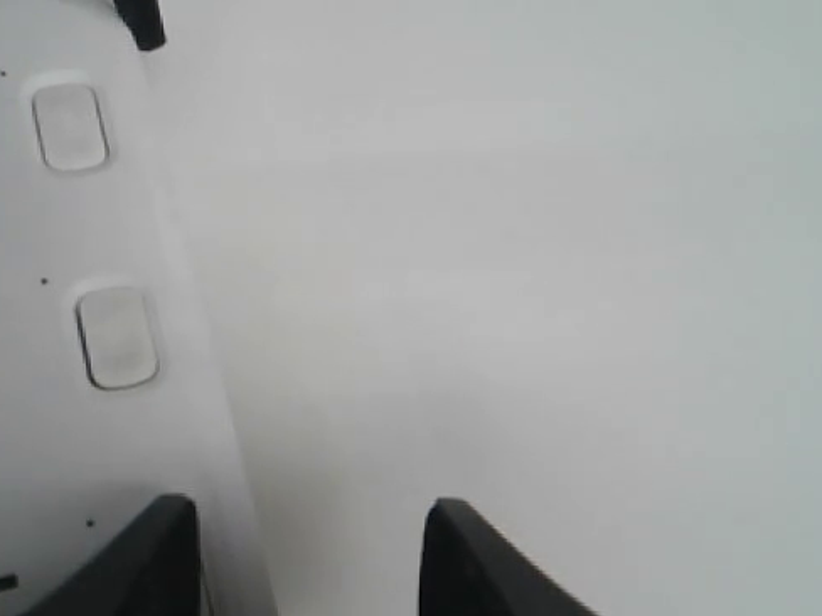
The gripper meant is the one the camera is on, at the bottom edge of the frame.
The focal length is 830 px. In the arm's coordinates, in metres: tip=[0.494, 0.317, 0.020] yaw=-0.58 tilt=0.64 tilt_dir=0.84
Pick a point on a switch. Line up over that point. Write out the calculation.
Switch: at (112, 315)
Spot straight below the gripper: (279, 602)
Error right in the image ≈ -0.033 m
Error up in the image ≈ 0.047 m
Image right, in the arm's axes = (cos(yaw), sin(yaw)) = (cos(-0.58), sin(-0.58)) = (0.836, -0.548)
Image up, in the arm's axes = (-sin(yaw), cos(yaw)) = (0.548, 0.836)
Move = error right * image right + error up * image up = -0.033 * (0.836, -0.548) + 0.047 * (0.548, 0.836) = (-0.002, 0.057) m
New position = tip + move = (0.494, 0.317) + (-0.002, 0.057) = (0.492, 0.374) m
Distance to move = sqrt((-0.002)^2 + 0.057^2) = 0.057 m
Lined up before moving (within 0.02 m)? 0.057 >= 0.02, so no
